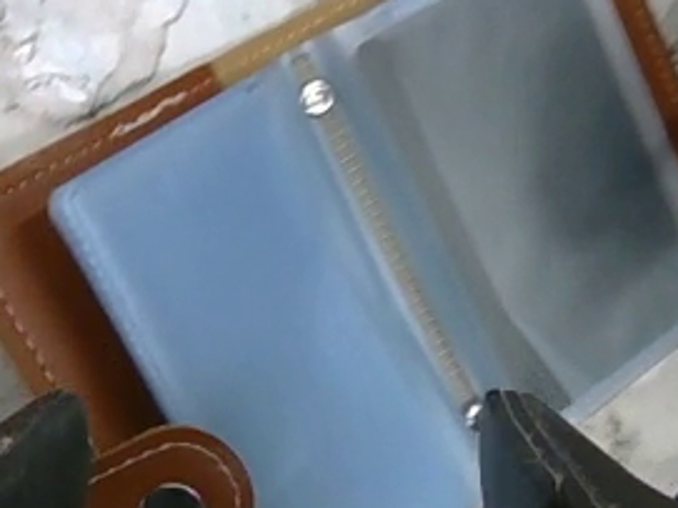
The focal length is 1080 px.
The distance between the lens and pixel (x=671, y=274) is 23.3cm.
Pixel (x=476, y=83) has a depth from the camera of 21.1cm.
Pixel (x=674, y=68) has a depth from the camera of 24.1cm.
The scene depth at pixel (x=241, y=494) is 15.3cm.
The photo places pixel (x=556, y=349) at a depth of 22.0cm.
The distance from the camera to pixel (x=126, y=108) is 18.0cm.
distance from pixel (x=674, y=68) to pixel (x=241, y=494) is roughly 14.6cm
